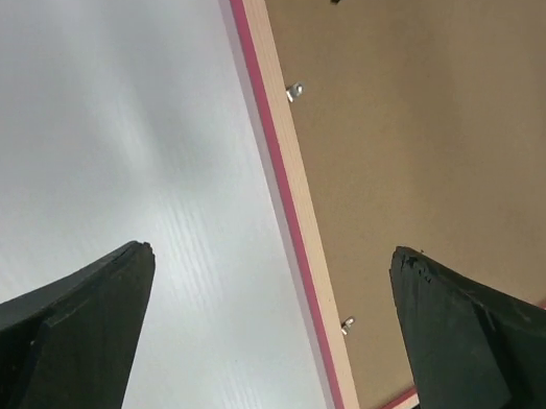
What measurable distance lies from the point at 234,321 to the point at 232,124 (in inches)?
5.71

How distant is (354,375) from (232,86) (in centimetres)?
26.8

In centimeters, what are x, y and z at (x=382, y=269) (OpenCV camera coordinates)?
(9.3, 5.5, 34.7)

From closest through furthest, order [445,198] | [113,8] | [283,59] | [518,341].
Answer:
[518,341], [113,8], [283,59], [445,198]

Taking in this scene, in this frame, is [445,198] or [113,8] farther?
[445,198]

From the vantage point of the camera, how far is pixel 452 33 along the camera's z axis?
0.321 metres

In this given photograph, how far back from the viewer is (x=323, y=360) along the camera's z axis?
35.2cm

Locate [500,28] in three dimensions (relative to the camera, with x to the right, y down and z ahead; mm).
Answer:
(193, -149, 340)

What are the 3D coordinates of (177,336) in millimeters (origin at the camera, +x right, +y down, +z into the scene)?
(-67, 94, 292)

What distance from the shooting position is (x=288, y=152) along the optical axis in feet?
0.922

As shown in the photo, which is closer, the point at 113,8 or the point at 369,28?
the point at 113,8

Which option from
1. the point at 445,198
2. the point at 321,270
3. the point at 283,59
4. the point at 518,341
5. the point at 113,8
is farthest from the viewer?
the point at 445,198

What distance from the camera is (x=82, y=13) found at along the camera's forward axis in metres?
0.225

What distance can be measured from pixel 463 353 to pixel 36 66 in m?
0.241

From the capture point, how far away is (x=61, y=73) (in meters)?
0.227

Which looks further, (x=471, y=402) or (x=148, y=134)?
(x=148, y=134)

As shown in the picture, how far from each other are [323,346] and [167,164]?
199 millimetres

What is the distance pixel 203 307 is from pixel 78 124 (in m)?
0.146

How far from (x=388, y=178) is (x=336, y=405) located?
0.688 feet

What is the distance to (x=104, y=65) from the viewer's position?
0.235 meters

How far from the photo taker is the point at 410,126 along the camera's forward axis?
12.76 inches

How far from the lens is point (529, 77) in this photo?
36.7cm

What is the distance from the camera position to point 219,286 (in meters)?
0.296
